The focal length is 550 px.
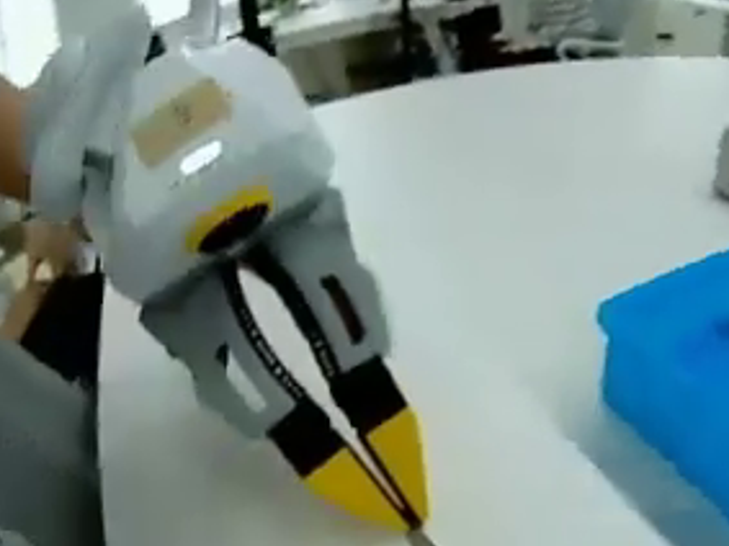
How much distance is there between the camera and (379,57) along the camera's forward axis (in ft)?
8.17

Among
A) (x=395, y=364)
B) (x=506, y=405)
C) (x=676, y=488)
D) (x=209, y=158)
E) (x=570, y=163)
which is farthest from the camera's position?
(x=570, y=163)

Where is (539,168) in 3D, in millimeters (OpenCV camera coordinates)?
(154, -99, 475)

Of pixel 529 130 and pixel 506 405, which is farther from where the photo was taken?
pixel 529 130

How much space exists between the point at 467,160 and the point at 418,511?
378 mm

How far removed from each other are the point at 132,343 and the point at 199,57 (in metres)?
0.27

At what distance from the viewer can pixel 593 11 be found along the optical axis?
6.926 ft

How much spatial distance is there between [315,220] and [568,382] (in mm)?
152

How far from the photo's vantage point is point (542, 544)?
7.28 inches

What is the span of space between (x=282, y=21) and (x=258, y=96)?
8.445ft

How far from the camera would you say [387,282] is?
1.171ft

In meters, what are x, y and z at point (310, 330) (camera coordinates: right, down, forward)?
(-0.020, 0.021, 0.202)

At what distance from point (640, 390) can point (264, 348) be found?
154 millimetres

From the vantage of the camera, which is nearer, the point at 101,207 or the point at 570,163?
the point at 101,207

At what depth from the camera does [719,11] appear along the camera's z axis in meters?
2.32

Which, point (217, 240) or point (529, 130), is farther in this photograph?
point (529, 130)

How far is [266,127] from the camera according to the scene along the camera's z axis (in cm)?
14.2

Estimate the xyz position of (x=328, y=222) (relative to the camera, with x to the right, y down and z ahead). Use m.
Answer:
(-0.013, -0.018, 0.195)

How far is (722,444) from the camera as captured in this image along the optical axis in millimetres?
162

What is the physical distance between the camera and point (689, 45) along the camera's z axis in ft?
8.69

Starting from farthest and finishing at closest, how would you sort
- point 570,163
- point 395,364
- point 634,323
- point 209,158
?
point 570,163, point 395,364, point 634,323, point 209,158

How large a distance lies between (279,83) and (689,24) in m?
3.40

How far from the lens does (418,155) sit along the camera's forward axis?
53.9cm
